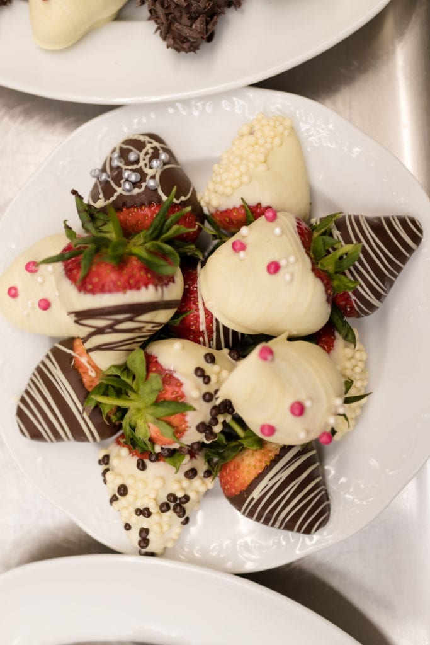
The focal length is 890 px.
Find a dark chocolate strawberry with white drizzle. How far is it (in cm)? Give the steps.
Pixel: (144, 185)
Opposite edges: (104, 160), (201, 221)
Size in pixels = √((201 − 104)² + (221 − 160)²) = 115 px
Actual size ≈ 4.7 cm
Depth = focal length × actual size / size in pixels = 890 × 4.7 / 115 = 36.4 cm
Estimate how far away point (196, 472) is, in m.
0.372
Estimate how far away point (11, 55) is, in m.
0.403
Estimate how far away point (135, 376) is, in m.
0.348
